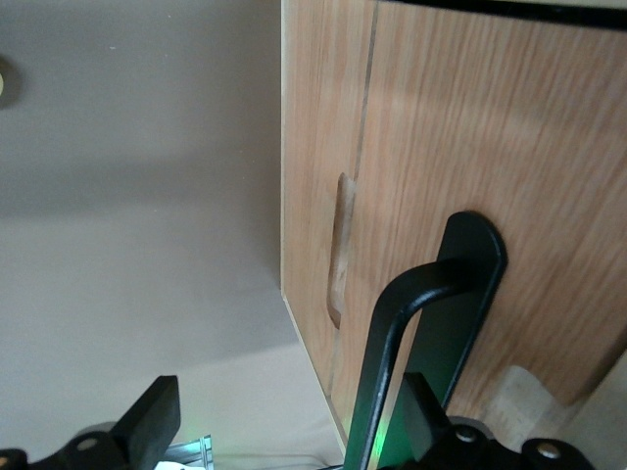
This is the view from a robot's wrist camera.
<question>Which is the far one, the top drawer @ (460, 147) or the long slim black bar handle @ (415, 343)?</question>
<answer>The long slim black bar handle is farther.</answer>
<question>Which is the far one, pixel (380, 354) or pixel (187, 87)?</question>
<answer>Pixel (187, 87) is farther.</answer>
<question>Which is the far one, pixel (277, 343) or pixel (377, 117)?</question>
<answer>Pixel (277, 343) is farther.</answer>
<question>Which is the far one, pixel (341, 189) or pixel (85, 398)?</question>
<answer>Pixel (85, 398) is farther.</answer>
